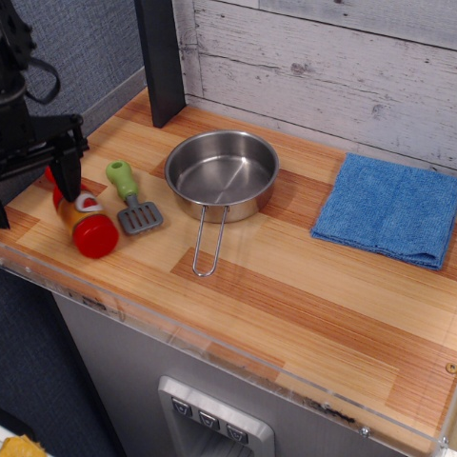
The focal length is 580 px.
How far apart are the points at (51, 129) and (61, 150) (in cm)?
1.8
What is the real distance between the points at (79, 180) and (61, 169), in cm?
1.6
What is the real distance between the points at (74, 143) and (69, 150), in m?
0.012
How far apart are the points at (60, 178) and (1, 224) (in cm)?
5.7
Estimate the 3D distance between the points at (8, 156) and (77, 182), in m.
0.060
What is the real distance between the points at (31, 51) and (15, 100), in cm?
3.8
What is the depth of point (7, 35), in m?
0.339
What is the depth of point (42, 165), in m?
0.429
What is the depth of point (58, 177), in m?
0.462
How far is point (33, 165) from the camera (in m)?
0.424
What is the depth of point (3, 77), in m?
0.358
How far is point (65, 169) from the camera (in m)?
0.432
